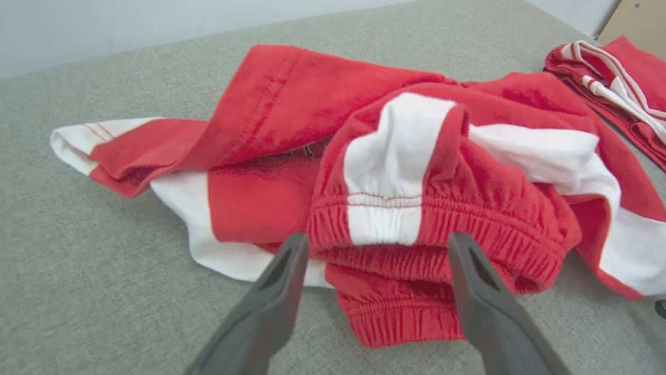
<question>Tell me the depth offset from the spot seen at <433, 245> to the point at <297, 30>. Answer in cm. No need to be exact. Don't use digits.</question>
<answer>twenty-two centimetres</answer>
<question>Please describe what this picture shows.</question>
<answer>The picture shows a crumpled pile of red and white fabric on a grey textured surface, with two dark gripper fingers in the foreground and more red and white fabric at the upper right.</answer>
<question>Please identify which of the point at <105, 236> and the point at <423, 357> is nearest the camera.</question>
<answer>the point at <423, 357></answer>
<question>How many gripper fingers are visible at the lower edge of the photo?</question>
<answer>Two gripper fingers</answer>
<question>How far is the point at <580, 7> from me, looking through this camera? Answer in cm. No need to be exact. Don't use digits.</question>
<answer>ninety-three centimetres</answer>
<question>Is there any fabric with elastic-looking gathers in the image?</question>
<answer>Yes, some of the fabric has elastic-looking gathers.</answer>
